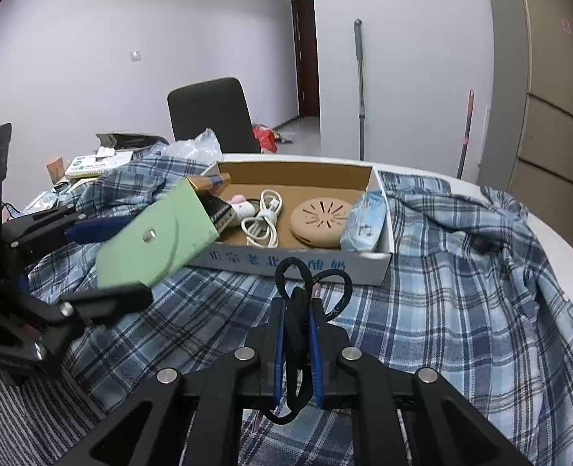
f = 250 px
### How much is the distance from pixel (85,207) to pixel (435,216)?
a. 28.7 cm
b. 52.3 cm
b. 52.3 cm

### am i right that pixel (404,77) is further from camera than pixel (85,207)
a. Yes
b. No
a. Yes

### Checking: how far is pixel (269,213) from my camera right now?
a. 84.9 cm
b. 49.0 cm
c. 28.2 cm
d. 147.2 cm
c. 28.2 cm

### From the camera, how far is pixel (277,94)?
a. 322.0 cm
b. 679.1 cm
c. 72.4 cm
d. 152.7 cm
a. 322.0 cm

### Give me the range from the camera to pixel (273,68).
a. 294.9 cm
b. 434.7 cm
a. 294.9 cm

